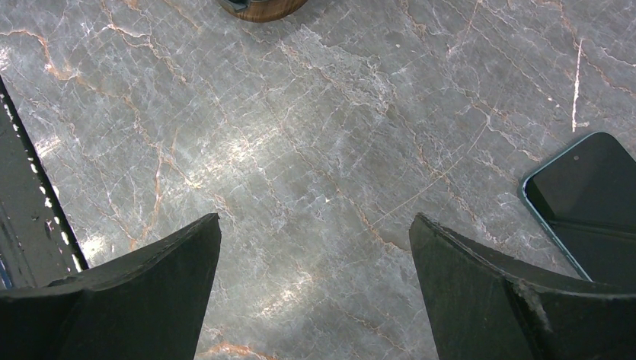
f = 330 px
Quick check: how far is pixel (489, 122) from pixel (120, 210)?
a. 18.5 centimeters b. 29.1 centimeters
b.
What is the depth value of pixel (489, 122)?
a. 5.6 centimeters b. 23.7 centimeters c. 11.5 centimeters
b.
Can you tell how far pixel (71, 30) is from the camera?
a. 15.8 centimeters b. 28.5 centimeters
b.
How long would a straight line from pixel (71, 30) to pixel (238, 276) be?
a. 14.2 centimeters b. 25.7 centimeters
b.
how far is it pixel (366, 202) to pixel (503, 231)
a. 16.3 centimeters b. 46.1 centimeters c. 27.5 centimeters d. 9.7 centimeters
d.
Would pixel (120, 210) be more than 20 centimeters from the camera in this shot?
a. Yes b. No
a.
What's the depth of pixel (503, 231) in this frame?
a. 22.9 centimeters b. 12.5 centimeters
a.
